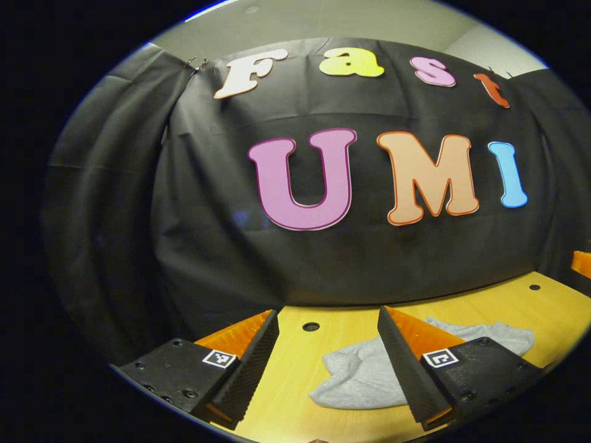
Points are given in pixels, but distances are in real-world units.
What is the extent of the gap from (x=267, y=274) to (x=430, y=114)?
74.4cm

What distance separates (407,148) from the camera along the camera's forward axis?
1.303 ft

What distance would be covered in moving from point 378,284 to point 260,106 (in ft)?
2.32

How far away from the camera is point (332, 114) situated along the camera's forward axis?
46.3 centimetres

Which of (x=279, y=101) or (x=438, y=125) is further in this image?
(x=279, y=101)

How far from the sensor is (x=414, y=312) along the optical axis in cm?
47.2

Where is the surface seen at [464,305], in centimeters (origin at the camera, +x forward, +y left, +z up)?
(40.0, -52.3, -31.3)

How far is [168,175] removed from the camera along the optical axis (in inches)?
22.05

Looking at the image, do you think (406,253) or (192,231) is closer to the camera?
(406,253)

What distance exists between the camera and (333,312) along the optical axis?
598mm

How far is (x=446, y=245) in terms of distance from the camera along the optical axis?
1.321 ft

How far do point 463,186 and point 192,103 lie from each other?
0.97 m

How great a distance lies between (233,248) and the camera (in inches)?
23.11

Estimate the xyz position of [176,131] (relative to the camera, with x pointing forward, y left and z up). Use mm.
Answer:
(556, 452, 362)

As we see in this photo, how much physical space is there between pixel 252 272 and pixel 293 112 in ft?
1.85

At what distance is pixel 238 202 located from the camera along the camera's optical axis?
1.814 ft

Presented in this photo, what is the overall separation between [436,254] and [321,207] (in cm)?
33.9

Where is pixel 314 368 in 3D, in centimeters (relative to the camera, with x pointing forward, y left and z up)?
(34.4, -2.3, -39.7)

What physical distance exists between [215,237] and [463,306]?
0.84 metres

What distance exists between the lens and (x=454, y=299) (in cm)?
45.4

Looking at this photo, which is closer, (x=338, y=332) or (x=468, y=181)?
(x=468, y=181)
